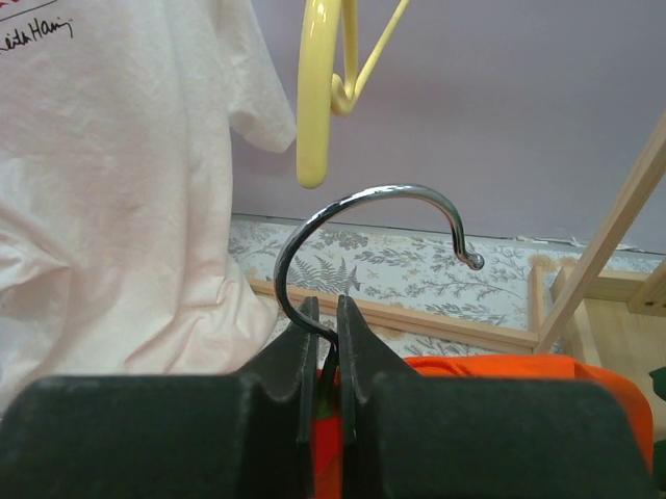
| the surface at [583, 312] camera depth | 48.7 centimeters |
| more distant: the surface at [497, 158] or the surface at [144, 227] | the surface at [497, 158] |
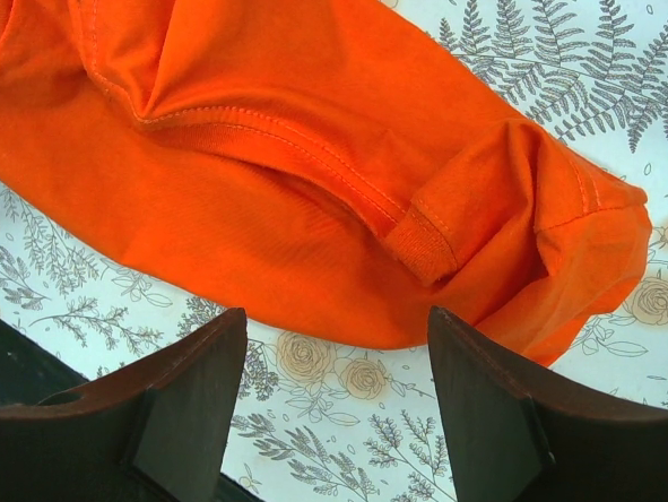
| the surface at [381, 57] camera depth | 25.7 centimeters |
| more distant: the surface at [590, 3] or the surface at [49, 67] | the surface at [590, 3] |
